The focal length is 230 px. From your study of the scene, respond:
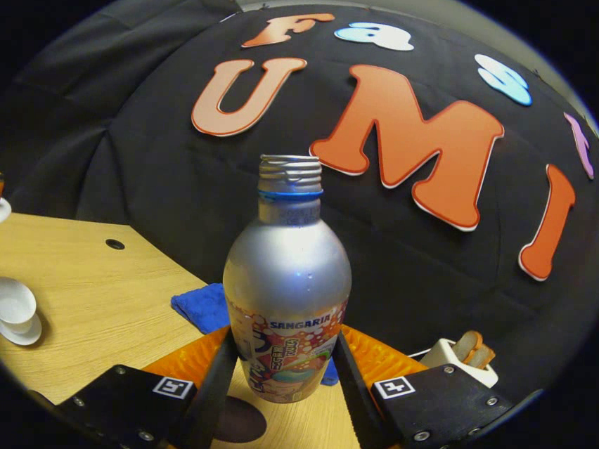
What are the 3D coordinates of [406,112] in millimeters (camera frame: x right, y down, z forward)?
(223, -262, 374)

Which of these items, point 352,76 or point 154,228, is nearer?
point 352,76

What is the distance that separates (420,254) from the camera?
378mm

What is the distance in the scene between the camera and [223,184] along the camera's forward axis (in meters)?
0.49

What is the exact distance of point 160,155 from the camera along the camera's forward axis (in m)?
0.53

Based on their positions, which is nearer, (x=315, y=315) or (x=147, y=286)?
(x=315, y=315)

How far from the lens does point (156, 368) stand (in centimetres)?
7.3

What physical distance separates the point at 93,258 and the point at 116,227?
0.23m

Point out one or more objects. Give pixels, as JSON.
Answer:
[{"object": "upright silver water bottle", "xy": [287, 275]}, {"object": "white teacup", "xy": [11, 299]}]

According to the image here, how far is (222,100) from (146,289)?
1.814ft

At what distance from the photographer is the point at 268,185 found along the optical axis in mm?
89

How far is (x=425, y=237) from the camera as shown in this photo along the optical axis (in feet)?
1.23

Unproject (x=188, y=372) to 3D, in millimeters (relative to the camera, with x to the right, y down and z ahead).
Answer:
(-52, 81, 76)

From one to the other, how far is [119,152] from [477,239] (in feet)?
3.35

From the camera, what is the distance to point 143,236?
56.4 centimetres

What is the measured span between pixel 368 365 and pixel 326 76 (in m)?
0.59

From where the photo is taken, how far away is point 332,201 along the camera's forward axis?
1.383 feet

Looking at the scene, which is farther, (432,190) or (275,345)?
(432,190)
